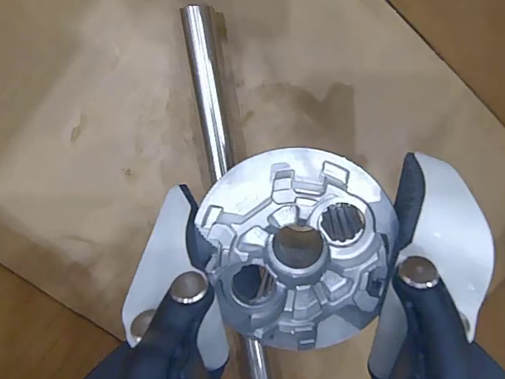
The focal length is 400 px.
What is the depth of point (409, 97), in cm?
19.7
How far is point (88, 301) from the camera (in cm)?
20.5
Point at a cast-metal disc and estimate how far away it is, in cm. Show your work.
Position in the image: (291, 263)
Edge pixels: (278, 149), (326, 346)
Size in pixels = √((326 - 278)² + (346 - 149)²) = 203 px
Real size ≈ 5.6 cm
Distance from the camera = focal length · real size / size in pixels = 400 · 5.6 / 203 = 11.0 cm
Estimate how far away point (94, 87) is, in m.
0.182
